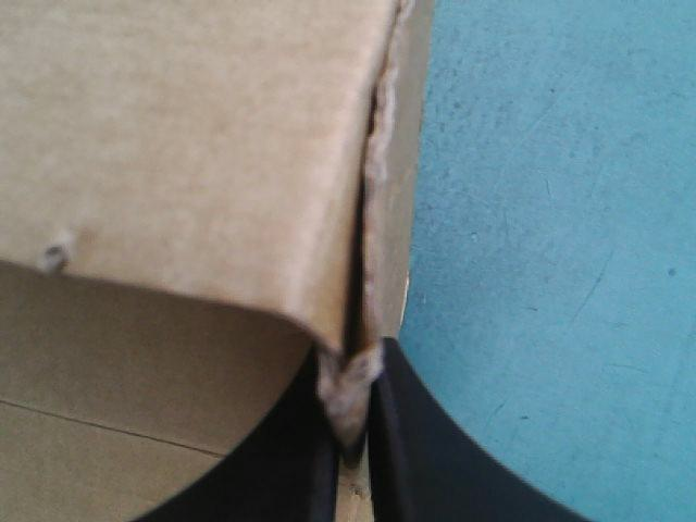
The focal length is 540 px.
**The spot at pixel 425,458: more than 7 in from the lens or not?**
no

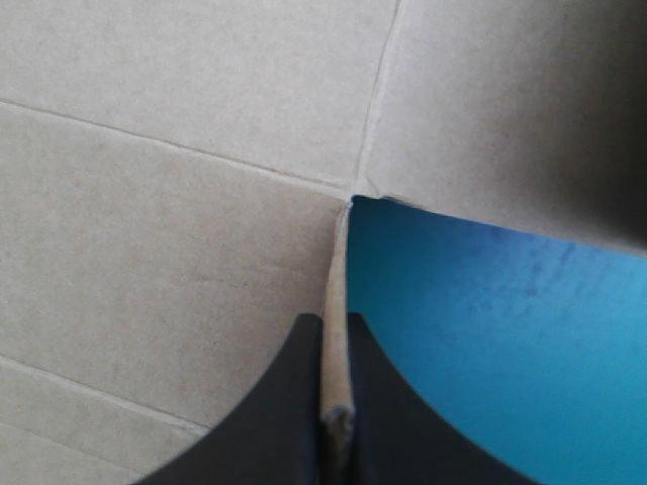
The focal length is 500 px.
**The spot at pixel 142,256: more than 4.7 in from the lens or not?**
yes

